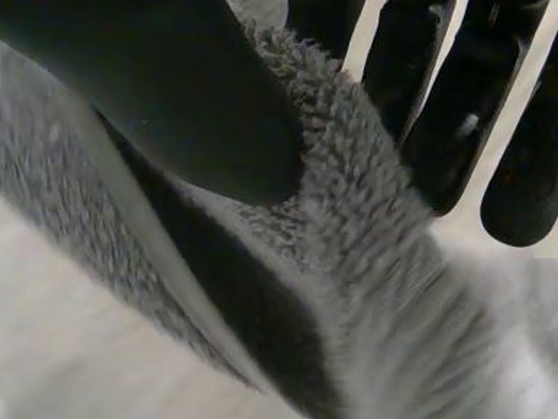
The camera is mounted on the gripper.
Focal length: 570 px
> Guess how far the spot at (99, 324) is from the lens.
70.9 centimetres
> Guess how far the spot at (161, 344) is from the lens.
67.0 centimetres
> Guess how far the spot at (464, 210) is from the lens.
60.1 centimetres
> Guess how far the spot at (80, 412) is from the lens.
67.3 centimetres
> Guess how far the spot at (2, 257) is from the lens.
80.1 centimetres
